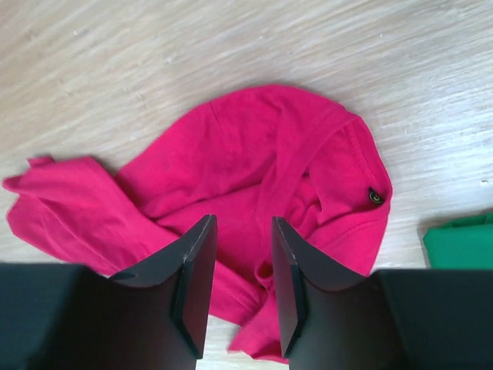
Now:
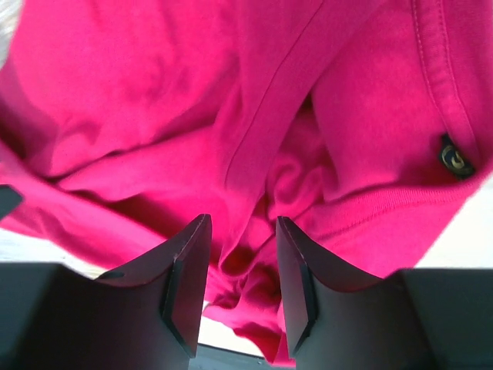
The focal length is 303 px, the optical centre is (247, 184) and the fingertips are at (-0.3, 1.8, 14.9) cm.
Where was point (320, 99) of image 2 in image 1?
[312, 171]
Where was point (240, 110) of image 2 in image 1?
[275, 176]
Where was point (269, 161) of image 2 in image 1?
[287, 201]
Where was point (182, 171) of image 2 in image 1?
[240, 209]
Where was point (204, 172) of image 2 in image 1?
[252, 209]
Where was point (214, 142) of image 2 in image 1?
[260, 192]
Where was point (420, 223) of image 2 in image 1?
[368, 235]
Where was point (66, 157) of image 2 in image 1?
[166, 204]
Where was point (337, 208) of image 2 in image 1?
[326, 229]
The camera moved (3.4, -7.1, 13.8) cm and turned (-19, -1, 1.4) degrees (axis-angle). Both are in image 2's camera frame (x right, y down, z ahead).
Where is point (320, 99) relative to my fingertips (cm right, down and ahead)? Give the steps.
In image 1: (312, 171)
Lens distortion: small
Without the rotation = (312, 171) rotated by (19, 1, -1.4) degrees = (321, 63)
Disparity in y = 63 - 99 = -36 px
Pixels from centre = 63 - 184 = -121 px
Depth = (focal length · move down - pixels from centre · move ahead) / disparity = (303 · (-7.1) - (-121) · 13.8) / (-36) = (-2151.3 - (-1669.8)) / (-36) = -481.5 / (-36) = 13.4 cm
Right of the camera = (x - centre x) · depth / focal length = (320 - 247) · 13.4 / 303 = 3.2 cm
Down from the camera = (y - centre y) · depth / focal length = (99 - 184) · 13.4 / 303 = -3.8 cm
Offset = (right, down, depth) - fingertips = (3.2, -3.8, 13.4) - (-0.3, 1.8, 14.9) = (3.5, -5.6, -1.5) cm
Would closing now pinch that exact spot? no
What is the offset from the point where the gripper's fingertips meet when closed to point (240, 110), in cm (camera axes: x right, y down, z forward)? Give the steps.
In image 1: (275, 176)
Lens distortion: small
Without the rotation = (275, 176) rotated by (19, 1, -1.4) degrees = (281, 70)
Disparity in x = 281 - 240 = 41 px
Pixels from centre = 281 - 247 = 34 px
Depth = (focal length · move right - pixels from centre · move ahead) / disparity = (303 · 3.4 - 34 · 13.8) / 41 = (1030.2 - 469.2) / 41 = 561 / 41 = 13.7 cm
Right of the camera = (x - centre x) · depth / focal length = (240 - 247) · 13.7 / 303 = -0.3 cm
Down from the camera = (y - centre y) · depth / focal length = (110 - 184) · 13.7 / 303 = -3.3 cm
Offset = (right, down, depth) - fingertips = (-0.3, -3.3, 13.7) - (-0.3, 1.8, 14.9) = (0.0, -5.1, -1.2) cm
Would closing now pinch that exact spot? no
